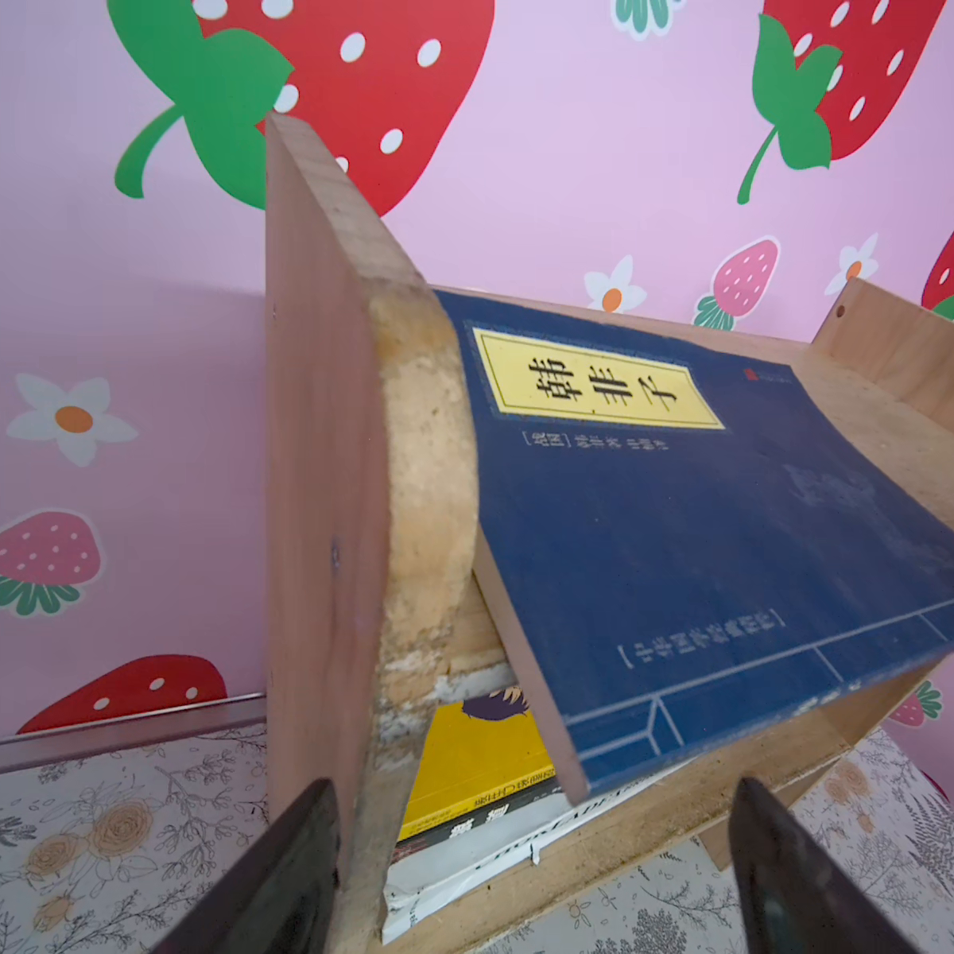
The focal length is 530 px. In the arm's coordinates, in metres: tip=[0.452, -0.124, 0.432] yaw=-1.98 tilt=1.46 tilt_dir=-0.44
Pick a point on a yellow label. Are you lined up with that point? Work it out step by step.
Yellow label: pixel (547, 379)
Where the gripper would land if lowered straight down: (533, 810)
Error right in the image ≈ -0.004 m
Error up in the image ≈ 0.104 m
Image right, in the arm's axes = (cos(yaw), sin(yaw)) = (cos(-1.98), sin(-1.98)) = (-0.398, -0.917)
Image up, in the arm's axes = (-sin(yaw), cos(yaw)) = (0.917, -0.398)
Move = error right × image right + error up × image up = -0.004 × (-0.398, -0.917) + 0.104 × (0.917, -0.398) = (0.097, -0.038) m
New position = tip + move = (0.452, -0.124) + (0.097, -0.038) = (0.549, -0.162) m
Distance to move = √(0.097² + (-0.038)²) = 0.104 m
Lined up (within 0.02 m)? 0.104 ≥ 0.02, so no
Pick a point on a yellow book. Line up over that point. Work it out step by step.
Yellow book: pixel (483, 753)
Where the gripper would land if lowered straight down: (533, 810)
Error right in the image ≈ 0.011 m, ignoring height (the point only appears left of the landing spot because of the viewpoint)
Error up in the image ≈ 0.098 m
Image right, in the arm's axes = (cos(yaw), sin(yaw)) = (cos(-1.98), sin(-1.98)) = (-0.398, -0.917)
Image up, in the arm's axes = (-sin(yaw), cos(yaw)) = (0.917, -0.398)
Move = error right × image right + error up × image up = 0.011 × (-0.398, -0.917) + 0.098 × (0.917, -0.398) = (0.085, -0.049) m
New position = tip + move = (0.452, -0.124) + (0.085, -0.049) = (0.537, -0.173) m
Distance to move = √(0.085² + (-0.049)²) = 0.098 m
Lined up to begin with (within 0.02 m)? 0.098 ≥ 0.02, so no
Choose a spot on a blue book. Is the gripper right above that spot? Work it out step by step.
Blue book: pixel (716, 574)
Where the gripper would land if lowered straight down: (533, 810)
Error right in the image ≈ 0.040 m
Error up in the image ≈ 0.046 m
Image right, in the arm's axes = (cos(yaw), sin(yaw)) = (cos(-1.98), sin(-1.98)) = (-0.398, -0.917)
Image up, in the arm's axes = (-sin(yaw), cos(yaw)) = (0.917, -0.398)
Move = error right × image right + error up × image up = 0.040 × (-0.398, -0.917) + 0.046 × (0.917, -0.398) = (0.026, -0.055) m
New position = tip + move = (0.452, -0.124) + (0.026, -0.055) = (0.478, -0.179) m
Distance to move = √(0.026² + (-0.055)²) = 0.061 m
Lined up (within 0.02 m)? 0.061 ≥ 0.02, so no
